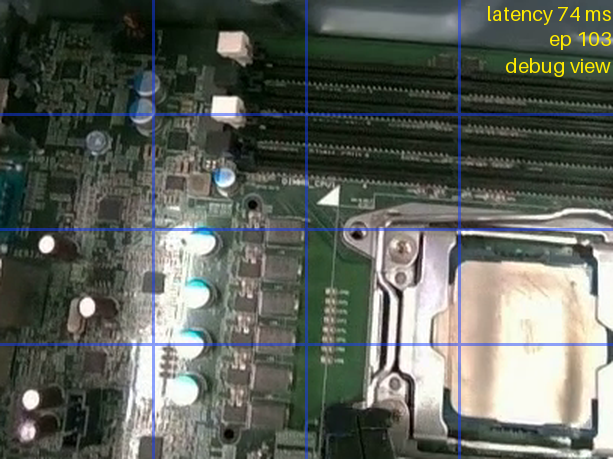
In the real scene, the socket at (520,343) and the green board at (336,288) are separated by 5.3 cm, point to point.
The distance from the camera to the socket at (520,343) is 16.4 cm.
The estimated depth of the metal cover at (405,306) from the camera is 16.9 cm.
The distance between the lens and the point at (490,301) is 16.7 cm.
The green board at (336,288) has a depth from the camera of 17.5 cm.
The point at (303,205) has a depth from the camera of 18.0 cm.
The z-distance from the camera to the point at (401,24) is 18.6 cm.
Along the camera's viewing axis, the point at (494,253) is 17.1 cm out.
